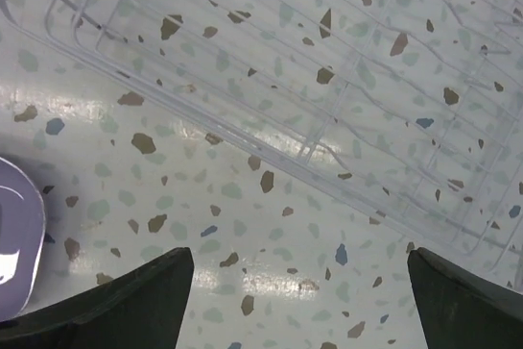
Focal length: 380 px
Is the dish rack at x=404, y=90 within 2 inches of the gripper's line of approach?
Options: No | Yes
No
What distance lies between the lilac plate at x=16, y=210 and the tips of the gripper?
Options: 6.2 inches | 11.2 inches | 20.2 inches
11.2 inches
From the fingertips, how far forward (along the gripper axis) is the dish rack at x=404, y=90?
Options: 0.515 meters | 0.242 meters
0.242 meters
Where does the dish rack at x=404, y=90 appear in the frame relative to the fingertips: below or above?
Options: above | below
above
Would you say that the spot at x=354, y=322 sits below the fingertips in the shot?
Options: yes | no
yes
